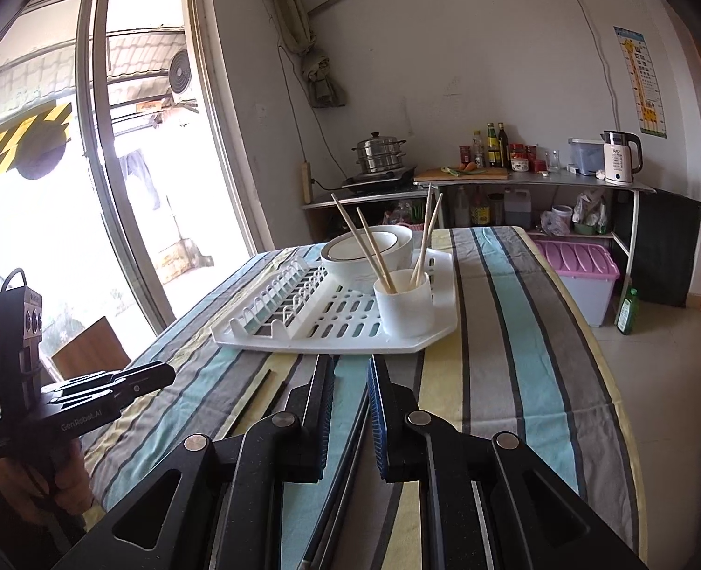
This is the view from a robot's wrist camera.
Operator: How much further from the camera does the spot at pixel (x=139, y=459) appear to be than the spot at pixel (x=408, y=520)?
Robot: about 0.2 ft
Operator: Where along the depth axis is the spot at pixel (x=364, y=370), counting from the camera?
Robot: about 1.0 ft
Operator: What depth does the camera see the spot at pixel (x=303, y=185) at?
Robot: about 5.0 ft
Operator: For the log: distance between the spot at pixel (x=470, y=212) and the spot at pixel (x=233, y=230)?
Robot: about 4.3 ft
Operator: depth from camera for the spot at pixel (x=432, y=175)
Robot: about 4.0 ft
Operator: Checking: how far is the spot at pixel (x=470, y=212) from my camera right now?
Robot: about 4.8 ft
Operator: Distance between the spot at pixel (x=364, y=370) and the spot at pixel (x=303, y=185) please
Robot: about 4.6 ft
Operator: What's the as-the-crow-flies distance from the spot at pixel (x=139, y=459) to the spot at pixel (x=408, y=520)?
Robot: about 1.0 ft
